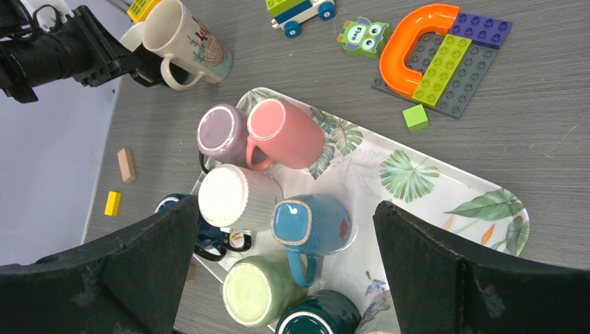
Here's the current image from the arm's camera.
On a round trip from its current spot to the blue mug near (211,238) and back, does the gripper's return leg head left in the camera view?
Answer: no
To grab the handle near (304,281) from the side while staying clear of the blue mug, approach from its right or left side, camera's view?
Answer: right
